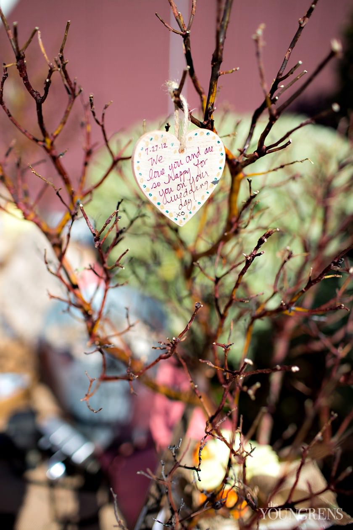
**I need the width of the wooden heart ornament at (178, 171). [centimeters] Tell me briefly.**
Measured across, the wooden heart ornament at (178, 171) comes to 7.4 cm.

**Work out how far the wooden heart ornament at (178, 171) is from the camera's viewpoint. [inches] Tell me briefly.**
Measured from the camera, the wooden heart ornament at (178, 171) is 17.6 in away.

